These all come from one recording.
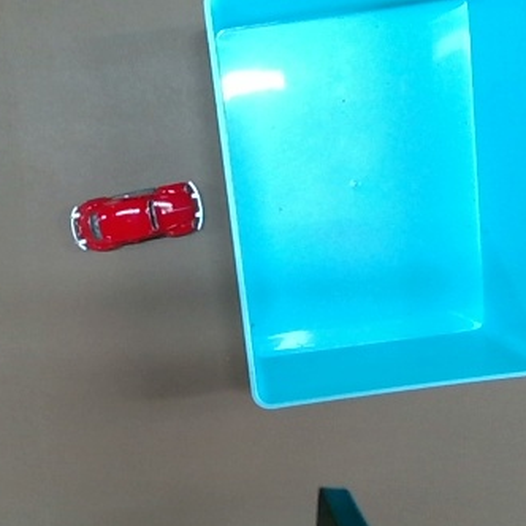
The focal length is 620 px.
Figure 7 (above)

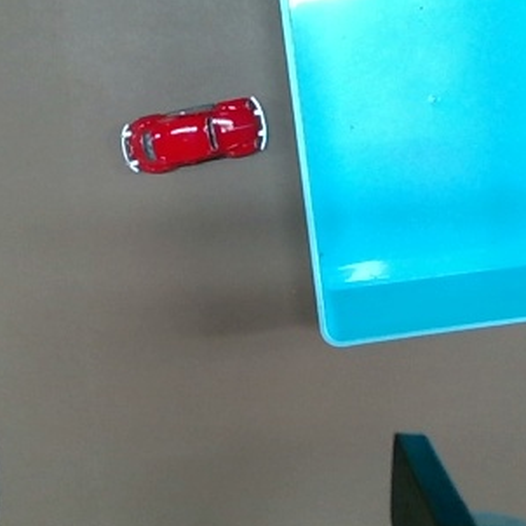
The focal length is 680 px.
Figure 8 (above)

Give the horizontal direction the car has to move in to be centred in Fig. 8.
Right.
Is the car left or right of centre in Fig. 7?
Left.
